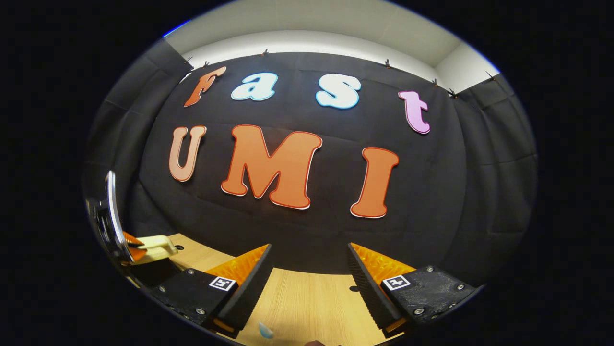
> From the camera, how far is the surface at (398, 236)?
54.0 centimeters.
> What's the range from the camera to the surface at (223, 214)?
54.6 centimeters.
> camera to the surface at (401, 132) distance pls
54.0 centimeters.
